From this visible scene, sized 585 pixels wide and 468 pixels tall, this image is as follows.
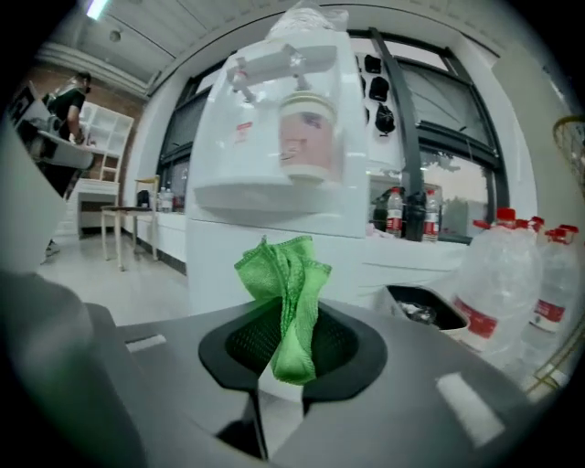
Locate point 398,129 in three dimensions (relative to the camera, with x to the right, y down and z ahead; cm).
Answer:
(65.1, -63.5, 61.0)

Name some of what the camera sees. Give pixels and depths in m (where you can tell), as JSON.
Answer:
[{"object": "dispenser", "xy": [266, 164], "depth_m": 0.191}, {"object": "cloth", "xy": [287, 293]}]

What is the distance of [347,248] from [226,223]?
16.3cm

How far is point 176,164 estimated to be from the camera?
4.129ft

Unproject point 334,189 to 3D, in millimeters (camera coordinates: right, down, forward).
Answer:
(42, -44, 137)

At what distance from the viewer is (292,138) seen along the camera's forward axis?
116mm

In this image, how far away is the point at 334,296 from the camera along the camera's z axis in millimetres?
150

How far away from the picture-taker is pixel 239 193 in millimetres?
151

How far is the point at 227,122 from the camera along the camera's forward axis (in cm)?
21.6

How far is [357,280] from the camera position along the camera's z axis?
14.3 centimetres

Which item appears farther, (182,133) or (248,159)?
(182,133)

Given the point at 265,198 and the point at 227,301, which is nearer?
the point at 265,198

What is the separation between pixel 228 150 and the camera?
214mm

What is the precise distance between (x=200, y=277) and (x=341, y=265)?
0.760 ft

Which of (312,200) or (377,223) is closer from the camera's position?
(312,200)

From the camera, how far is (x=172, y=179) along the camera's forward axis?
1.301 meters

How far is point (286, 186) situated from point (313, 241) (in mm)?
66

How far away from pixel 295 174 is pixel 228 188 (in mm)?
82
